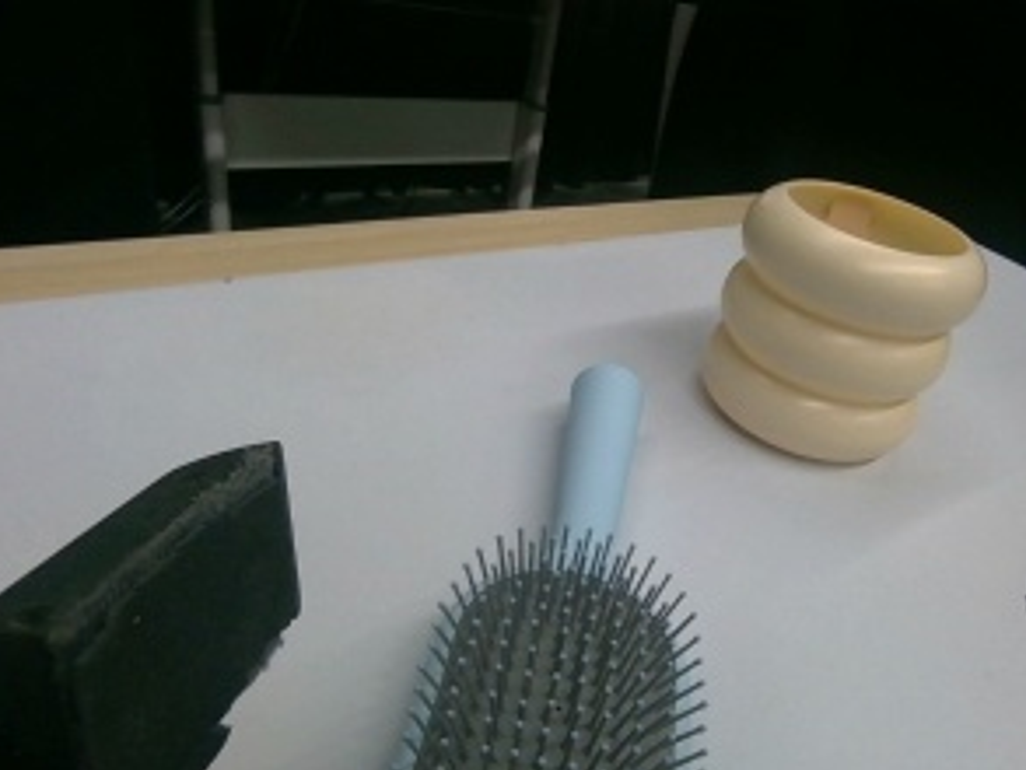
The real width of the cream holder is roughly 9.6 centimeters.
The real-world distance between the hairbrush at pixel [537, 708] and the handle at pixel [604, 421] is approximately 13.2 centimeters.
